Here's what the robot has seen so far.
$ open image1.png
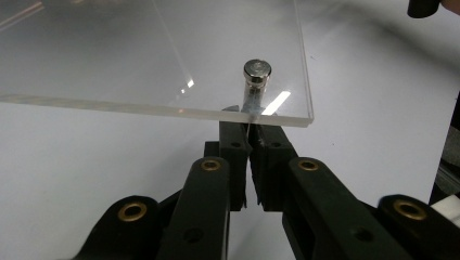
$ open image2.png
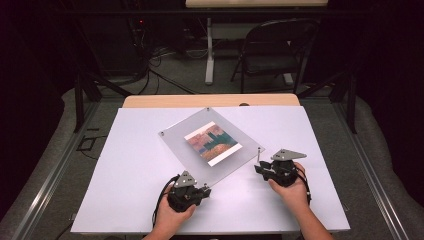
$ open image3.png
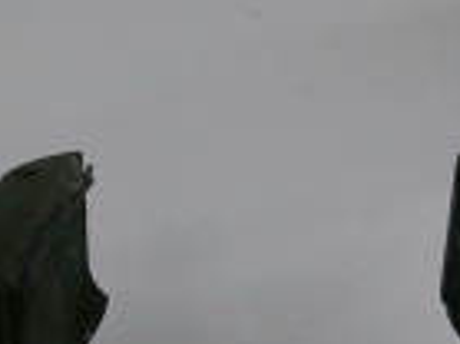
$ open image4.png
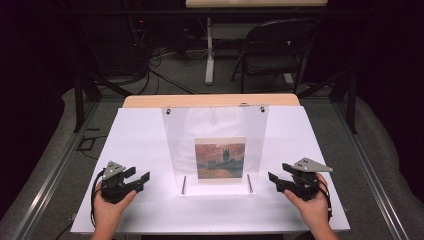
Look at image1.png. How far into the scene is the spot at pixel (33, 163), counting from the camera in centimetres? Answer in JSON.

{"answer_cm": 10.9}

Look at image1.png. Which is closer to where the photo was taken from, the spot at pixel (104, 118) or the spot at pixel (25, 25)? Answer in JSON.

{"answer": "spot at pixel (104, 118)"}

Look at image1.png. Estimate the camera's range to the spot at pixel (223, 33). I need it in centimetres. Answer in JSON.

{"answer_cm": 19.0}

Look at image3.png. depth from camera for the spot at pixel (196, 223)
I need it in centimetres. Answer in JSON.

{"answer_cm": 18.0}

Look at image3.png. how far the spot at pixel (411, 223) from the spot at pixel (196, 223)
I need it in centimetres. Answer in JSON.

{"answer_cm": 5.7}

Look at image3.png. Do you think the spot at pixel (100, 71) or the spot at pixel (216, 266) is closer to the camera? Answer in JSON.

{"answer": "spot at pixel (216, 266)"}

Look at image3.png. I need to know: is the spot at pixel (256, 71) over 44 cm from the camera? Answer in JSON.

{"answer": false}

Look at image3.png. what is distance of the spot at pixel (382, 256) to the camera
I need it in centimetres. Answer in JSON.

{"answer_cm": 18.2}

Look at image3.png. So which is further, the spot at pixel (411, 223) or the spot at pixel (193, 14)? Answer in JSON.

{"answer": "spot at pixel (193, 14)"}

